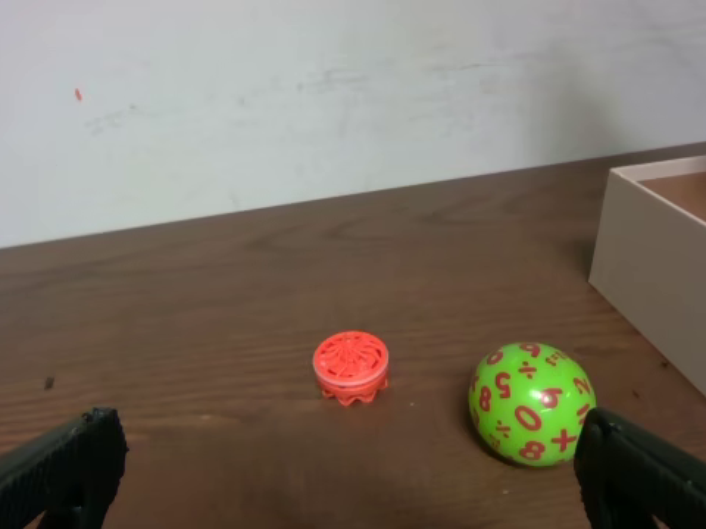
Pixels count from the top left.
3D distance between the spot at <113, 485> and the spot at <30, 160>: 57.1 cm
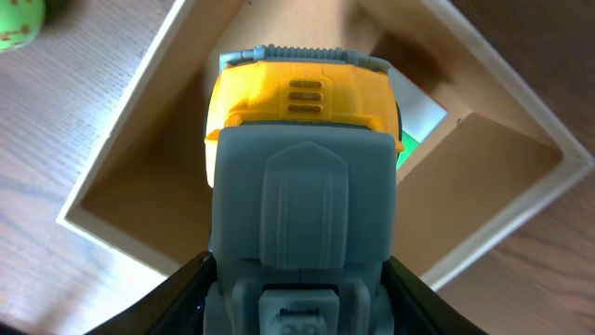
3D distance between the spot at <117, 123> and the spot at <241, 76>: 7.8 cm
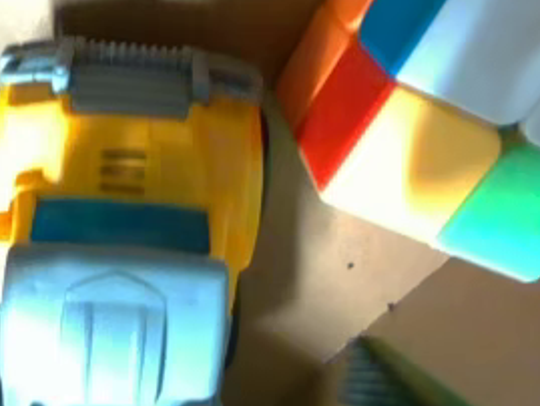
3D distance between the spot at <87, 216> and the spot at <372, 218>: 5.2 cm
